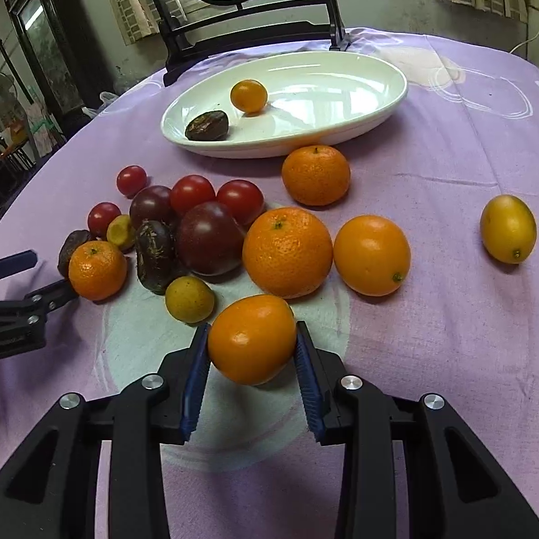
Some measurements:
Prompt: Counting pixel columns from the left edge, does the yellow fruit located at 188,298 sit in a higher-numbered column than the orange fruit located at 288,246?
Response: No.

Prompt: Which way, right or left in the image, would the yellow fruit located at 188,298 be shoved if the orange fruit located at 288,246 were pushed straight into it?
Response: Left.

